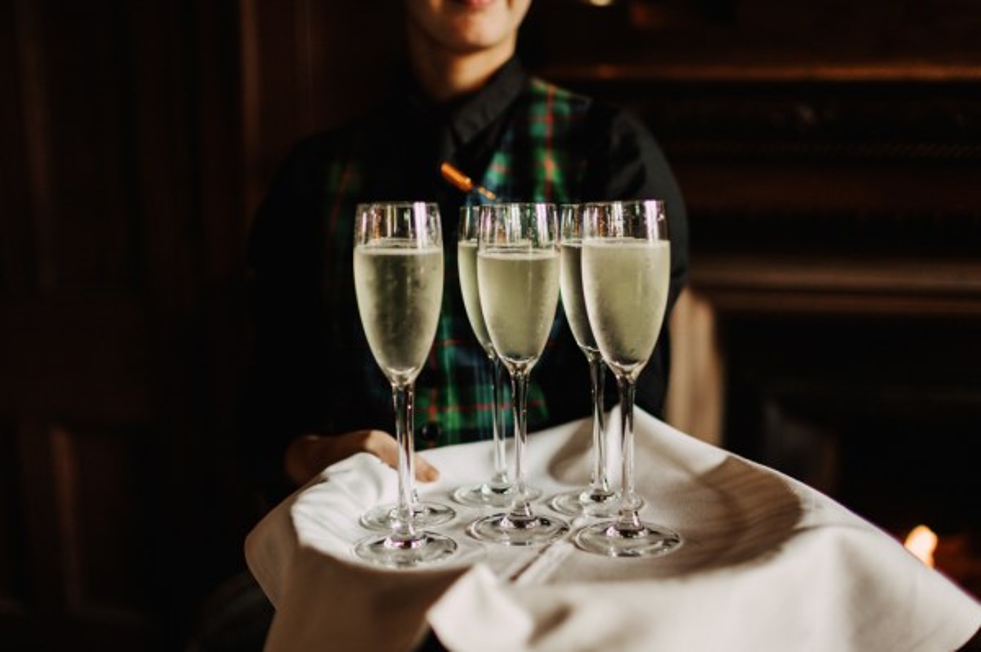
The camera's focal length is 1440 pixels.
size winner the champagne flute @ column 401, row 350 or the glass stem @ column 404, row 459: the champagne flute
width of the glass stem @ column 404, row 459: 0.8 cm
